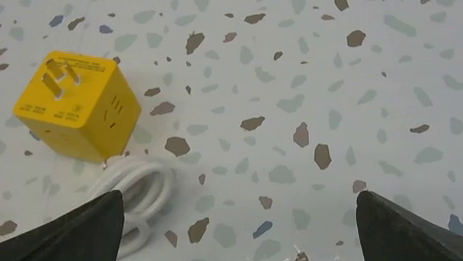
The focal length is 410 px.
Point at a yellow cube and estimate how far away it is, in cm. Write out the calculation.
Location: (80, 105)
Endpoints: (35, 74), (130, 135)
Span in the image = sqrt((130 - 35)^2 + (135 - 74)^2) = 113 px
True span ≈ 8.0 cm
Depth = focal length * true span / span in the image = 410 * 8.0 / 113 = 29.0 cm
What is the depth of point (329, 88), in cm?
32.5
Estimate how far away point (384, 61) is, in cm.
32.8
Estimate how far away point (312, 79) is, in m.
0.330
